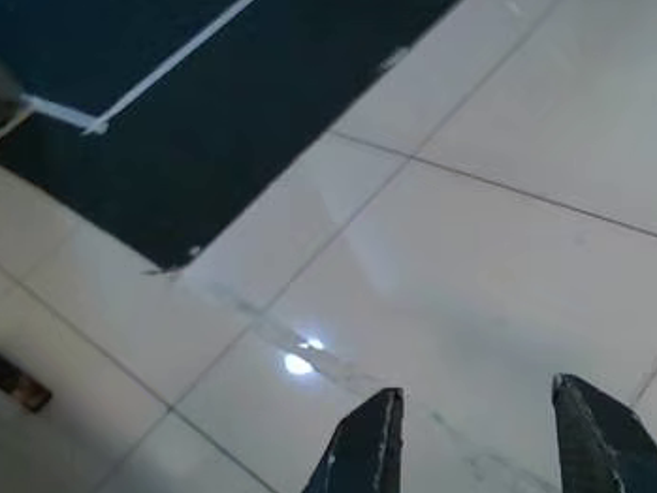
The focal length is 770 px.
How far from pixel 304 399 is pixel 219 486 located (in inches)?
5.77

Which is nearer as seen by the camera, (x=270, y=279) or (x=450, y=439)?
(x=450, y=439)

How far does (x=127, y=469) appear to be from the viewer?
101.6 cm

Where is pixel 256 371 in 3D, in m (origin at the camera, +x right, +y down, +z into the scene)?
(-0.094, 0.170, 1.043)

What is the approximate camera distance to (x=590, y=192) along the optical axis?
1.019 m

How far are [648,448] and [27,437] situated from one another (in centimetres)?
117.5

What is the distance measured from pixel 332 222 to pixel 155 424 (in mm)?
388

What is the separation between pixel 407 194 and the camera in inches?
45.79

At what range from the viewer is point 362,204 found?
1.189m

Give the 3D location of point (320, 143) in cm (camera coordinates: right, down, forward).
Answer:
(-0.9, -17.2, 133.8)

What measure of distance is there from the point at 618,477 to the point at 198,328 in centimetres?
109.4

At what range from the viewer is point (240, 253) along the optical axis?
1226 millimetres

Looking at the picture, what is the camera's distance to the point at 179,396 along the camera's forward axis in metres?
1.068

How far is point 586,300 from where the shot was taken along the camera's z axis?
0.905m

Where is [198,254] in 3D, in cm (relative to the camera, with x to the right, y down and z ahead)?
(-20.3, 1.6, 126.3)

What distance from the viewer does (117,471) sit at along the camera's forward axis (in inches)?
40.20

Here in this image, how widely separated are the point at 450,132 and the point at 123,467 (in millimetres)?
689

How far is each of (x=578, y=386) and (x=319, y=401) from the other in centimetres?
88.7

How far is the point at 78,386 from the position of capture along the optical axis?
1166mm
